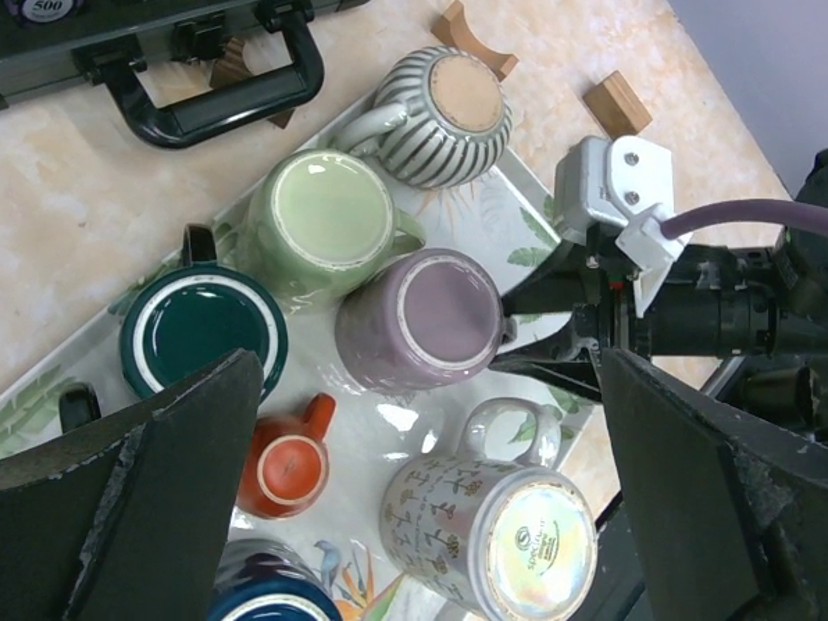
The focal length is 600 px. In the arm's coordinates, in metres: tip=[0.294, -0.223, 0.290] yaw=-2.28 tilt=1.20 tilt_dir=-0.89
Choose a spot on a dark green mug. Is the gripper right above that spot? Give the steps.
Dark green mug: pixel (203, 314)
Going straight down, the gripper lands at: (254, 429)
Error right in the picture: about -0.044 m
Error up in the picture: about 0.051 m
Picture right, in the arm's axes = (cos(yaw), sin(yaw)) = (cos(-2.28), sin(-2.28)) = (-0.651, -0.759)
Picture up, in the arm's axes = (-sin(yaw), cos(yaw)) = (0.759, -0.651)
Move = error right * picture right + error up * picture up = -0.044 * (-0.651, -0.759) + 0.051 * (0.759, -0.651) = (0.067, 0.000) m
Target = tip + move = (0.294, -0.223) + (0.067, 0.000) = (0.361, -0.223) m
Distance to move = sqrt(0.067^2 + 0.000^2) = 0.067 m
Lined up (within 0.02 m)? 0.067 >= 0.02, so no
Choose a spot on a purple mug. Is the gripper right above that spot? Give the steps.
Purple mug: pixel (420, 318)
Going straight down, the gripper lands at: (254, 429)
Error right in the picture: about 0.073 m
Error up in the picture: about 0.059 m
Picture right, in the arm's axes = (cos(yaw), sin(yaw)) = (cos(-2.28), sin(-2.28)) = (-0.651, -0.759)
Picture up, in the arm's axes = (-sin(yaw), cos(yaw)) = (0.759, -0.651)
Move = error right * picture right + error up * picture up = 0.073 * (-0.651, -0.759) + 0.059 * (0.759, -0.651) = (-0.003, -0.094) m
Target = tip + move = (0.294, -0.223) + (-0.003, -0.094) = (0.291, -0.317) m
Distance to move = sqrt((-0.003)^2 + (-0.094)^2) = 0.094 m
Lined up (within 0.02 m)? 0.094 >= 0.02, so no
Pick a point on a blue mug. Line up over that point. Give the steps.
Blue mug: pixel (268, 589)
Going straight down, the gripper lands at: (254, 429)
Error right in the picture: about 0.000 m
Error up in the picture: about -0.082 m
Picture right, in the arm's axes = (cos(yaw), sin(yaw)) = (cos(-2.28), sin(-2.28)) = (-0.651, -0.759)
Picture up, in the arm's axes = (-sin(yaw), cos(yaw)) = (0.759, -0.651)
Move = error right * picture right + error up * picture up = 0.000 * (-0.651, -0.759) + (-0.082) * (0.759, -0.651) = (-0.062, 0.053) m
Target = tip + move = (0.294, -0.223) + (-0.062, 0.053) = (0.232, -0.170) m
Distance to move = sqrt((-0.062)^2 + 0.053^2) = 0.082 m
Lined up before moving (within 0.02 m)? 0.082 >= 0.02, so no
